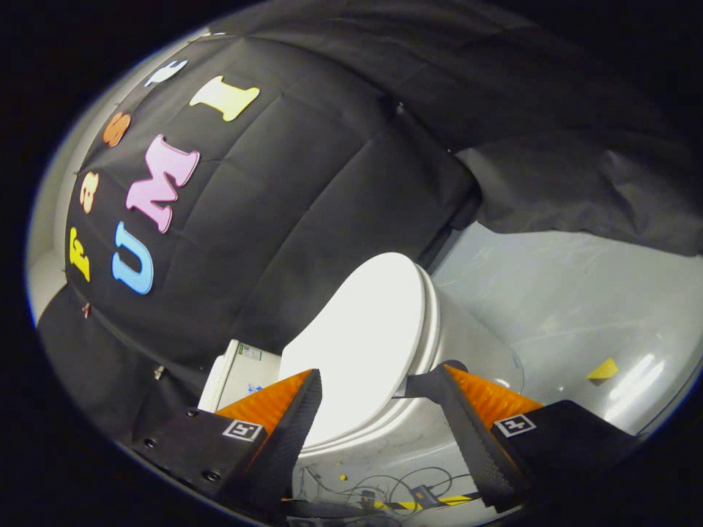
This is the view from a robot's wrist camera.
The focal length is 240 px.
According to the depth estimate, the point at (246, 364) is 562 millimetres from the camera.
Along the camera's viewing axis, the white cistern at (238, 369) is 525 millimetres out.
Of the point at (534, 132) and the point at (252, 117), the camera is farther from the point at (252, 117).
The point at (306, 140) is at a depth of 739 millimetres.
